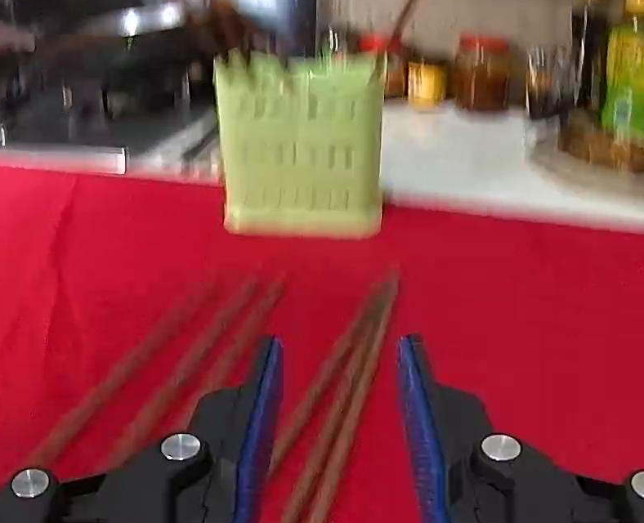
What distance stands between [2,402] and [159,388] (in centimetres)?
10.9

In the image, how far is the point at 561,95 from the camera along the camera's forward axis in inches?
28.52

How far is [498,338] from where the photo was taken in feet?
1.057

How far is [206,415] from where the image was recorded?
0.299 ft

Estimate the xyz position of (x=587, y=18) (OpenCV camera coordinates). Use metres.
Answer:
(0.433, -0.391, 0.670)

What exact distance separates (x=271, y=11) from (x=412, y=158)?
1.510 feet

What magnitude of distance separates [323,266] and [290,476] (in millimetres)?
194

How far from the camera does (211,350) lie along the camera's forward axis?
1.035ft

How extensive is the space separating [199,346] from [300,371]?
71 millimetres

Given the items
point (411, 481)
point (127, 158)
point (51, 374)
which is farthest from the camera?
point (127, 158)

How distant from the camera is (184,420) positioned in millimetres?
266

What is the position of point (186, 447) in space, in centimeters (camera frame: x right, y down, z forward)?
(-2.2, 3.1, 7.8)

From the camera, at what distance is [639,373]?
282 millimetres

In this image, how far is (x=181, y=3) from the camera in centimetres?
88.2

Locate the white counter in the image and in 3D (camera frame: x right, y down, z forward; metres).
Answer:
(462, 167), at (0.170, -0.113, 0.587)

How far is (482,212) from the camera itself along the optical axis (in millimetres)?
476

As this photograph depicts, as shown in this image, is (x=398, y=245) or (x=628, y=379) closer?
(x=628, y=379)

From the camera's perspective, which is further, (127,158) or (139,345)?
(127,158)
